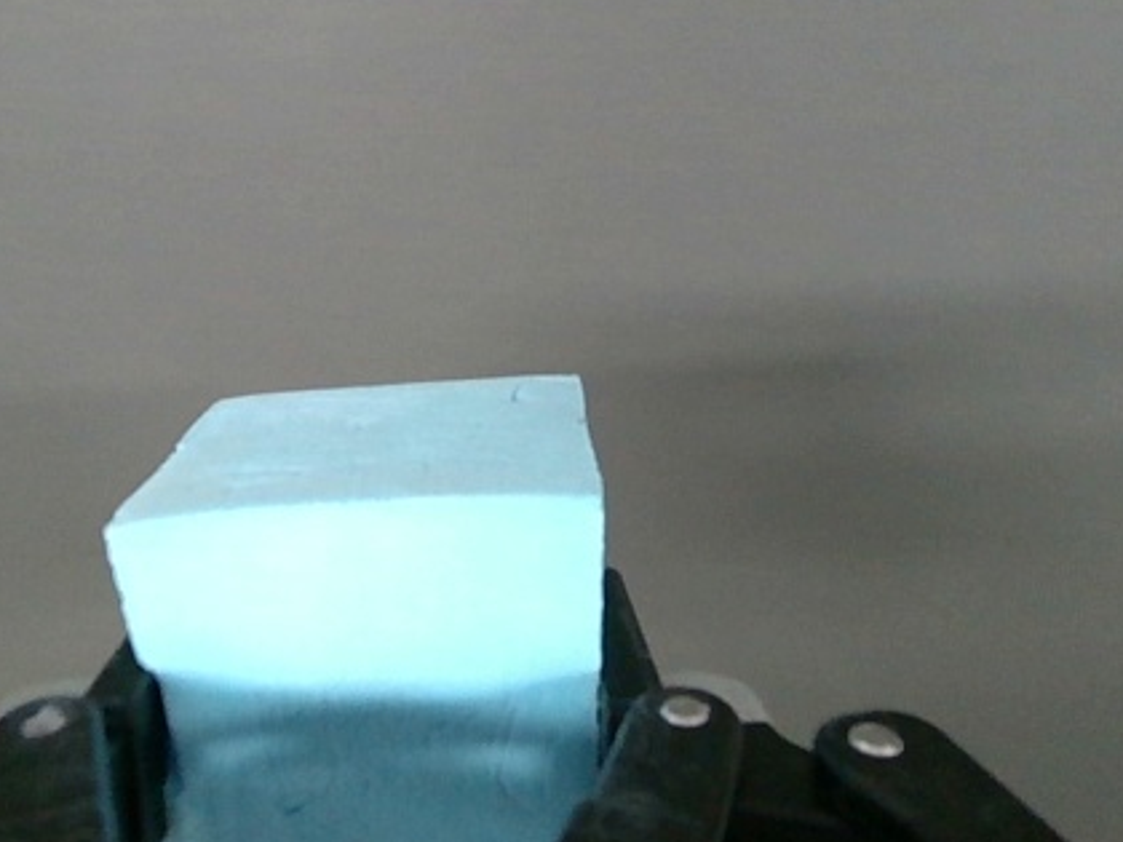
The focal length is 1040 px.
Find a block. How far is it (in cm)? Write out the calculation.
Pixel: (356, 570)
Opposite edges: (141, 664), (600, 631)
Size in pixels = √((600 − 141)² + (664 − 631)²) = 460 px
Physical size ≈ 5.8 cm
Depth = focal length × physical size / size in pixels = 1040 × 5.8 / 460 = 13.1 cm
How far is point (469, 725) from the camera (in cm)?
12.9
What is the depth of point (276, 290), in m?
0.39
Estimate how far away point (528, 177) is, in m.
0.38
